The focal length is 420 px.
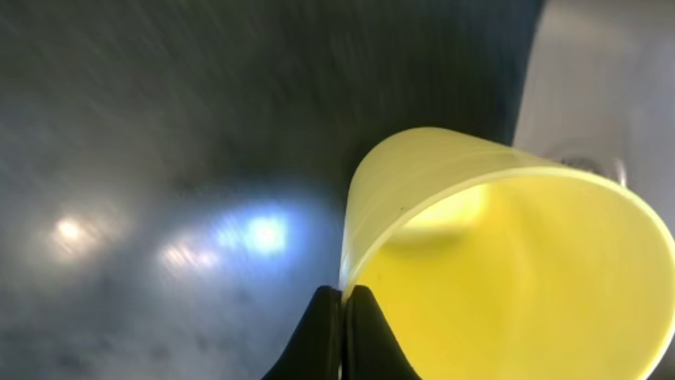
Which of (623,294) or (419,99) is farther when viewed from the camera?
(419,99)

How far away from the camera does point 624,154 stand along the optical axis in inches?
8.32

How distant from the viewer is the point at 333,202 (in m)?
0.18

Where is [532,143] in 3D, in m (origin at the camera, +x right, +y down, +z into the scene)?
(0.090, -0.021, 0.197)

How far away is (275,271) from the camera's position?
18.4 centimetres

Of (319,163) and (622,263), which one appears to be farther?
(319,163)

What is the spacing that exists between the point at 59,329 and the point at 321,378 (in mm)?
154

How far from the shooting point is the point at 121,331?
0.17 metres

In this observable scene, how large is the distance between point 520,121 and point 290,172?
0.350 ft

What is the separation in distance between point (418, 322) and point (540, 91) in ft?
0.39

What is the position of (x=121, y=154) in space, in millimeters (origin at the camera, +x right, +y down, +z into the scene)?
(-84, -14, 160)

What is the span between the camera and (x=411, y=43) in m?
0.17

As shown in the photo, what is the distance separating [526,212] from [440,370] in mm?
61

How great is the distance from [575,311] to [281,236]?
11.0 centimetres

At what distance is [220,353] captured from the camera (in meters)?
0.19

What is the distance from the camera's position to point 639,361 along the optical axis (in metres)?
0.11

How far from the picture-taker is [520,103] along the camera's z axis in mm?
191

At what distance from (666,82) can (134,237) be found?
249 millimetres

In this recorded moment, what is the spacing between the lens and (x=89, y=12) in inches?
5.59

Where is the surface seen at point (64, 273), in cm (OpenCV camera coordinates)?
(-10.7, 3.3, 16.1)

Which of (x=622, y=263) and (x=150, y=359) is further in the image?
(x=150, y=359)
